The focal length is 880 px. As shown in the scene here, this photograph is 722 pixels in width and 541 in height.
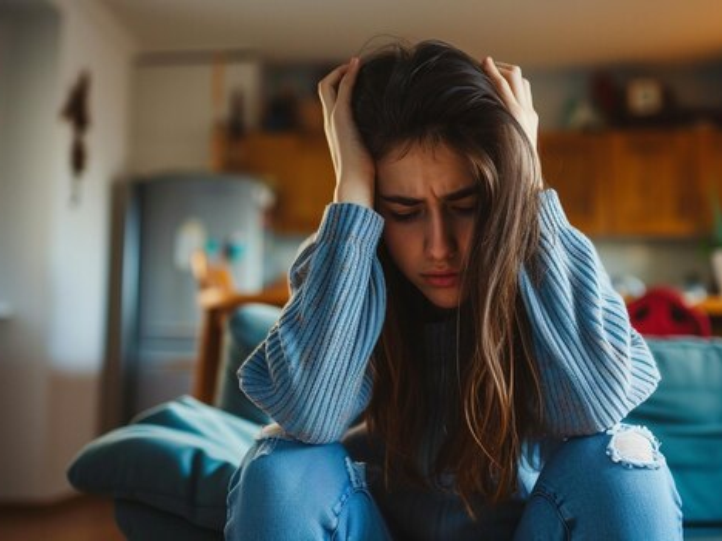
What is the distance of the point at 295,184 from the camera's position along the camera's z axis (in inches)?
204

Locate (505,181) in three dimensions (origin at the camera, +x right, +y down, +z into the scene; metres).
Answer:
(0.18, -0.11, 1.07)

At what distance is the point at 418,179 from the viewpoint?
111 centimetres

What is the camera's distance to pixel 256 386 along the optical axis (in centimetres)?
111

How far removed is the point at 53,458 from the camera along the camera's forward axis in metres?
3.96

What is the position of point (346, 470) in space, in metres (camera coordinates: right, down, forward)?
(-0.02, 0.24, 1.05)

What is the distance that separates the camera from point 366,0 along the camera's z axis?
4384mm

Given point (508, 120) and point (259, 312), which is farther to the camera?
point (259, 312)

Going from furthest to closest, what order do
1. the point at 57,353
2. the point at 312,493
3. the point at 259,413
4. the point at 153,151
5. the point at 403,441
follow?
the point at 153,151, the point at 57,353, the point at 259,413, the point at 403,441, the point at 312,493

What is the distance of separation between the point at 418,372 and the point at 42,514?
117 inches

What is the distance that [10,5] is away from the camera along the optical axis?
403cm

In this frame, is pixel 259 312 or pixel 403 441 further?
pixel 259 312

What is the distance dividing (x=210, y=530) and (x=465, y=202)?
1.86 feet

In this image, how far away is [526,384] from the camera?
3.74 ft

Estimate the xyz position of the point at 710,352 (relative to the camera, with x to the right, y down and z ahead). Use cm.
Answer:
(61, 14, 153)

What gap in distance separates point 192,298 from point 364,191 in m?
3.61

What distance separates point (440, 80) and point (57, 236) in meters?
3.29

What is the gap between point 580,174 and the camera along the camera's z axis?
5.07 meters

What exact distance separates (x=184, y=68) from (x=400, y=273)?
171 inches

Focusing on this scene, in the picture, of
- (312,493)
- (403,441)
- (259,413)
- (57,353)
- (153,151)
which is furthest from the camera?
(153,151)

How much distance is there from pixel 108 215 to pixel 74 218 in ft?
1.56

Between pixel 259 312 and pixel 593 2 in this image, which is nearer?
pixel 259 312

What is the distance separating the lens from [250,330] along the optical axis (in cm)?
162
